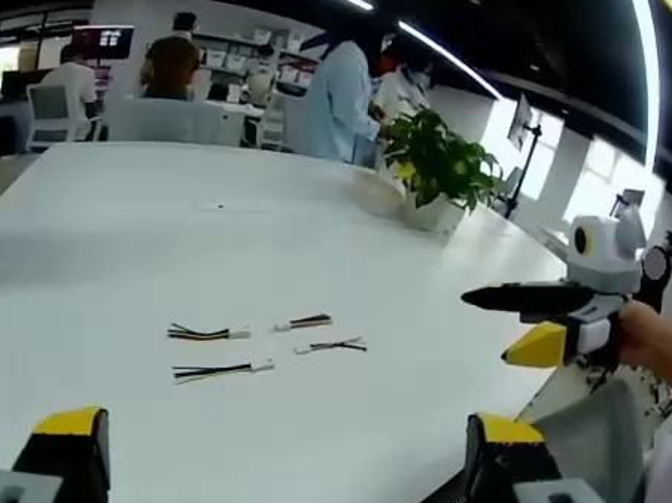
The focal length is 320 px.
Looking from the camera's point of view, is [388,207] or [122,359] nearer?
[122,359]

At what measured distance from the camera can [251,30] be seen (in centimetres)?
405.2

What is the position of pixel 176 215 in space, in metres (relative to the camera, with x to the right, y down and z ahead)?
(-0.282, -0.068, 0.507)

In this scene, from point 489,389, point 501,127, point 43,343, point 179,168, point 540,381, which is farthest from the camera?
point 501,127

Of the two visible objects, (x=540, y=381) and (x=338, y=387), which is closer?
(x=338, y=387)

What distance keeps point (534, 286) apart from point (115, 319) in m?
0.430

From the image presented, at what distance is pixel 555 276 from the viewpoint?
1104 millimetres

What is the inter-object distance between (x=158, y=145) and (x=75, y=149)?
295 mm

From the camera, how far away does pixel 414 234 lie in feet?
2.729

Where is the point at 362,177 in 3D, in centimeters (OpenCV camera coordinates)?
(11.4, -30.3, 127.1)

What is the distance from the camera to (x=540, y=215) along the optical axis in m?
4.376

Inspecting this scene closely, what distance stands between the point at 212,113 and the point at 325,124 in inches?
21.10

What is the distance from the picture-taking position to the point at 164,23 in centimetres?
333.0

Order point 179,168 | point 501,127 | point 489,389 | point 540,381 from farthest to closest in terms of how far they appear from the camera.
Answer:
1. point 501,127
2. point 179,168
3. point 540,381
4. point 489,389

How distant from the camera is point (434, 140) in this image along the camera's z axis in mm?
782

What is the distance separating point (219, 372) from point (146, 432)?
96 millimetres

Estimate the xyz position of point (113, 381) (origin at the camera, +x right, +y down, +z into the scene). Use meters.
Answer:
(-0.192, 0.115, 0.208)

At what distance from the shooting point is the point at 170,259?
0.393 metres

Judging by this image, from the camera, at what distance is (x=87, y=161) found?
612 millimetres

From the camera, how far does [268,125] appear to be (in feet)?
8.746

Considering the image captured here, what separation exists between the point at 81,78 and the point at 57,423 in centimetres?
236.4

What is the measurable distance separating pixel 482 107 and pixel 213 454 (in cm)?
646.2

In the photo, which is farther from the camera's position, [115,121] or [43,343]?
[115,121]
